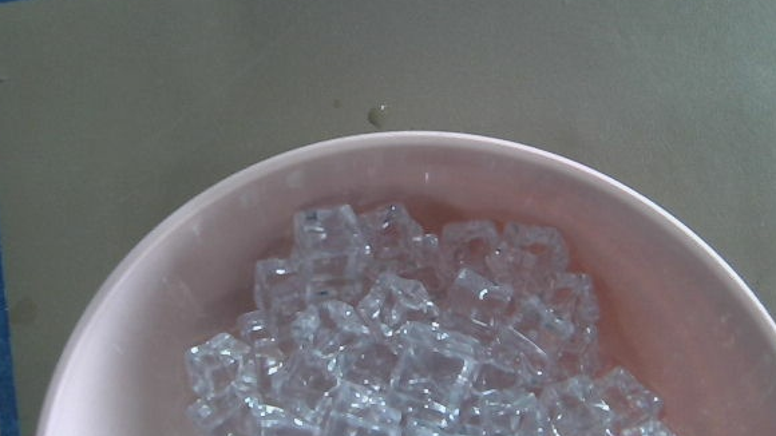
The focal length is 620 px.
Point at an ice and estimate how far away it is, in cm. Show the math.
Position in the image: (398, 301)
Opposite edges: (375, 331), (422, 283)
Apparent size = √((422 − 375)² + (331 − 283)²) = 67 px
Real size ≈ 2.3 cm
Depth = focal length × real size ÷ apparent size = 620 × 2.3 ÷ 67 = 21.3 cm
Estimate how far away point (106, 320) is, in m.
0.166
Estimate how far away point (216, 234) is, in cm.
17.4
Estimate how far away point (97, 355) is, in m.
0.172
